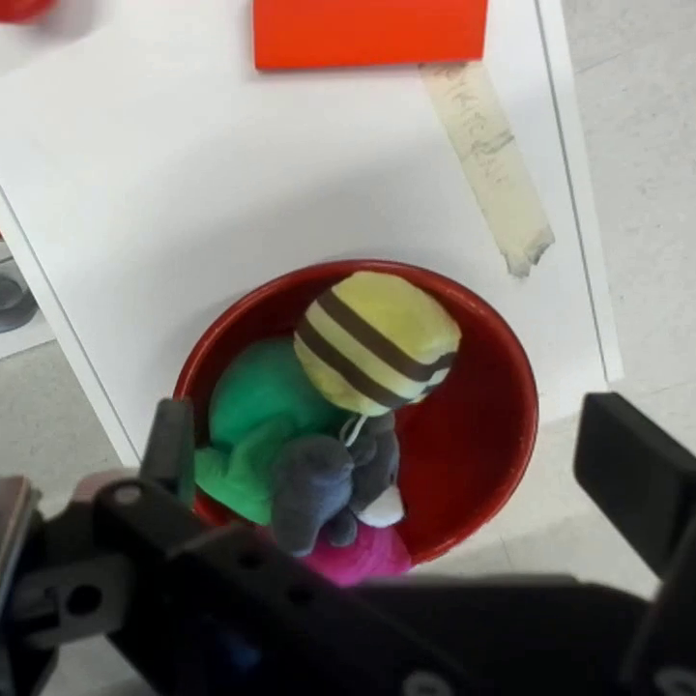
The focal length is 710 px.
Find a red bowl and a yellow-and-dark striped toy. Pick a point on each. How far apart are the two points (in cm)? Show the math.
Red bowl: at (466, 431), depth ≈ 33.8 cm
Yellow-and-dark striped toy: at (375, 330), depth ≈ 24.4 cm
Gap across the image ≈ 7.5 cm
Depth gap = 33.8 − 24.4 = 9.4 cm
Straight-line distance = √(gap across the image² + depth gap²) = √(7.5² + 9.4²) = 12.0 cm
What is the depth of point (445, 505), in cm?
33.6
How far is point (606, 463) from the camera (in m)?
0.149
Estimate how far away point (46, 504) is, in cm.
134.7
